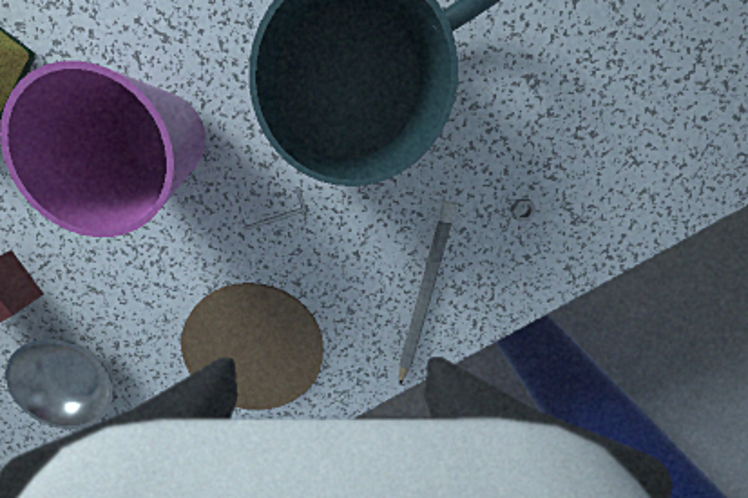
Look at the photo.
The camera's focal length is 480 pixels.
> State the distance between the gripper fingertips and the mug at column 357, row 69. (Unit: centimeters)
22.0
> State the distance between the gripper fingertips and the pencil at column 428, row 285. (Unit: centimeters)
21.8
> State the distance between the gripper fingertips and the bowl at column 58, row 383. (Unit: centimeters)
32.1
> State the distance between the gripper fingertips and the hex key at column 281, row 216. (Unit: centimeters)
21.0
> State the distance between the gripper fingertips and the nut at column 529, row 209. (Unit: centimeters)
24.2
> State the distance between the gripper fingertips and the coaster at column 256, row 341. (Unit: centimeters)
23.5
